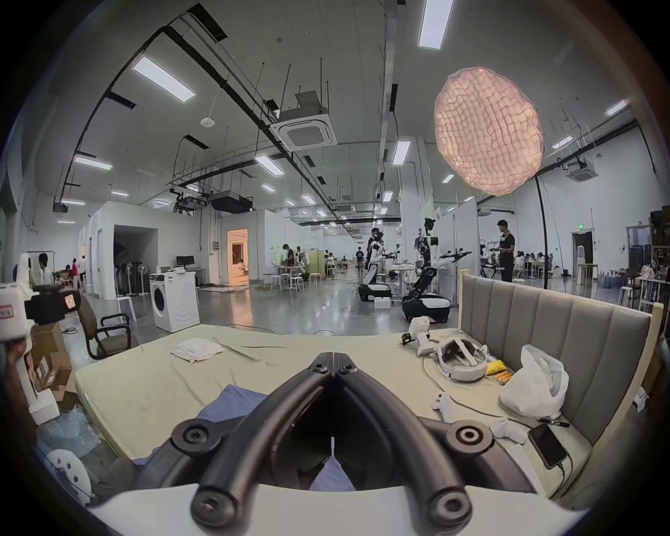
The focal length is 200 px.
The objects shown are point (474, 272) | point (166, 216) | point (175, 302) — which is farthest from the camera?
point (166, 216)

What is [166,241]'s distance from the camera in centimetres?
567.9

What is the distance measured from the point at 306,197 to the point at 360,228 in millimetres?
2573

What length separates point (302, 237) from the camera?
26.136 ft

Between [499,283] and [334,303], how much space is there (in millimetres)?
3701

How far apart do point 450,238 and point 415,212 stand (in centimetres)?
282.5

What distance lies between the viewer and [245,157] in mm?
6346

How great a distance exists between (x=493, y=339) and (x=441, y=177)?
8592 millimetres

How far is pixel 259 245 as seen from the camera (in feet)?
24.155

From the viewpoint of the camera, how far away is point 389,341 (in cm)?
108.4

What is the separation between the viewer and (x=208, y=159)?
6.036 m

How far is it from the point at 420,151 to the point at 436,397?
24.267 feet

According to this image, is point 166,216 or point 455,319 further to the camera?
point 166,216

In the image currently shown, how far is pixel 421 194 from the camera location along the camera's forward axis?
19.197ft

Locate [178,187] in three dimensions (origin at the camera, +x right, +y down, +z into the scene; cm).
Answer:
(-559.6, -288.7, 524.5)

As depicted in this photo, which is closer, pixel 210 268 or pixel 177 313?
pixel 177 313

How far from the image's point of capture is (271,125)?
8.944 feet

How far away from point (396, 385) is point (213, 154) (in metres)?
8.546

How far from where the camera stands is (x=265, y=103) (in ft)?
12.654

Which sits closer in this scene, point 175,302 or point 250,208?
point 175,302

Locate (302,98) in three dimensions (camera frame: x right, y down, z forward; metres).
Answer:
(-0.863, -4.432, 3.885)

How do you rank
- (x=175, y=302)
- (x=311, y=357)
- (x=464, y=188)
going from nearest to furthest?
1. (x=311, y=357)
2. (x=175, y=302)
3. (x=464, y=188)

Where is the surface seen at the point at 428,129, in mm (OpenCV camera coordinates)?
(3081, -4553, 5014)
